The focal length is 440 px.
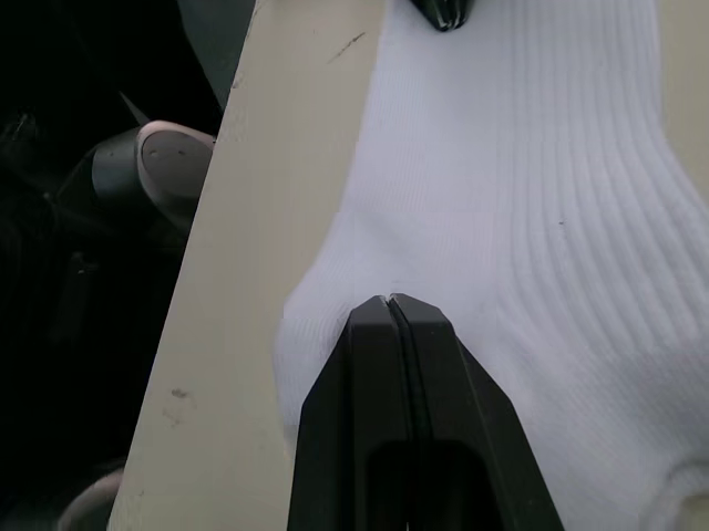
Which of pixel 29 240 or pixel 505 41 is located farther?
pixel 29 240

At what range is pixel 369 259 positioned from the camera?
0.362 ft

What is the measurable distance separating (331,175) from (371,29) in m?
0.072

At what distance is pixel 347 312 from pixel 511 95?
8.9 cm

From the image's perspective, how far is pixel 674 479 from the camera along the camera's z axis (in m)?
0.075

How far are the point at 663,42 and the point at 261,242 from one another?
0.480 feet

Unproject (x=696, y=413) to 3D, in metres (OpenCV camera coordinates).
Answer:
(0.062, 0.027, 0.077)

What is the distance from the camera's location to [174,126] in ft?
1.046

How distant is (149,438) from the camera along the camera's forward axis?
0.376ft

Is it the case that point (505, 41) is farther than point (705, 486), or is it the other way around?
point (505, 41)

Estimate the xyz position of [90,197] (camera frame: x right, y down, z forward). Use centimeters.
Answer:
(-17.8, -4.5, 29.2)

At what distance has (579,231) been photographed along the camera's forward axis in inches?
3.95

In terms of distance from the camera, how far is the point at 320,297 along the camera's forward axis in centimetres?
10.8

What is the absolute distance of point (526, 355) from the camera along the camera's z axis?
8.8cm

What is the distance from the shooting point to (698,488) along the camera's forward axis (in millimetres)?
75

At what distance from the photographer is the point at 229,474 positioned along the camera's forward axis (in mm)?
112

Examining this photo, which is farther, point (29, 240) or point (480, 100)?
point (29, 240)

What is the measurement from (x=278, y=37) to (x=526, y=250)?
14.0 centimetres

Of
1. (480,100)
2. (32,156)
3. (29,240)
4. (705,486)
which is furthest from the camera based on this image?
(32,156)

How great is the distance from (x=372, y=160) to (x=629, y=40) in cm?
9.5

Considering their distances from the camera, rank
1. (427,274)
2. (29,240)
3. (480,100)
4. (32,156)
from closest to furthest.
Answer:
(427,274) < (480,100) < (29,240) < (32,156)

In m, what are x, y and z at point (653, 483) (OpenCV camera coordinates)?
(0.053, 0.039, 0.075)

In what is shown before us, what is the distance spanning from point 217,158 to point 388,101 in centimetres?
6.4
